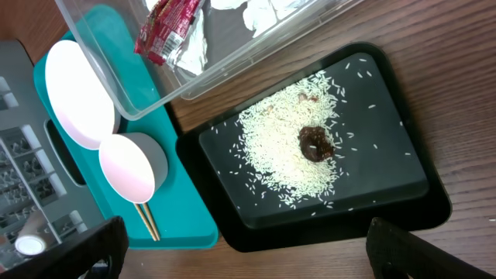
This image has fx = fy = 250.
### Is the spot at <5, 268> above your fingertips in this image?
No.

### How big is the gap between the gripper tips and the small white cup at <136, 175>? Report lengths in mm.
378mm.

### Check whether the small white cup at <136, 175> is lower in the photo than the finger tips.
No.

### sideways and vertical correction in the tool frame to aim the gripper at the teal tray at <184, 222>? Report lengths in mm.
111mm to the left, 252mm down.

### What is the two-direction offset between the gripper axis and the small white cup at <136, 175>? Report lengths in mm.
186mm to the left, 162mm down.

